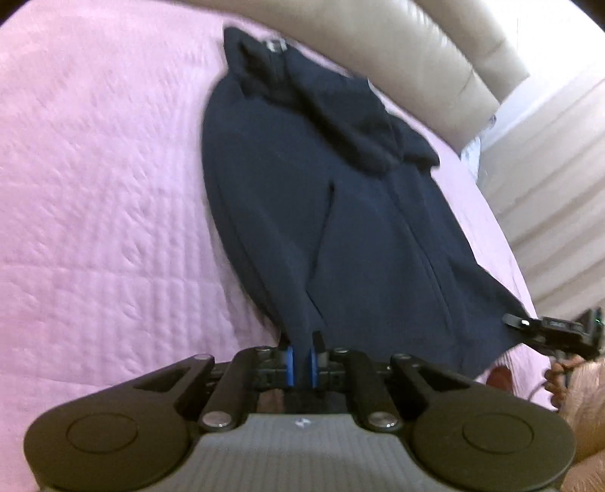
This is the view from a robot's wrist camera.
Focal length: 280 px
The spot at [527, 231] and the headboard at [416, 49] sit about 50.9 inches from each other.
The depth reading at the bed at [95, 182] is 6.1 inches.
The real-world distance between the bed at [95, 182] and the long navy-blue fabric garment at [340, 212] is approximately 8.9 inches.
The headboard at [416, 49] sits 25.6 inches from the camera.
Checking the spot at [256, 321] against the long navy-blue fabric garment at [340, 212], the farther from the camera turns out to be the long navy-blue fabric garment at [340, 212].
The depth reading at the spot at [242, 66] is 13.3 inches.
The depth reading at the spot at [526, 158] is 51.6 inches.
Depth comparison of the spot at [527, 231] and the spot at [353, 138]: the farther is the spot at [527, 231].
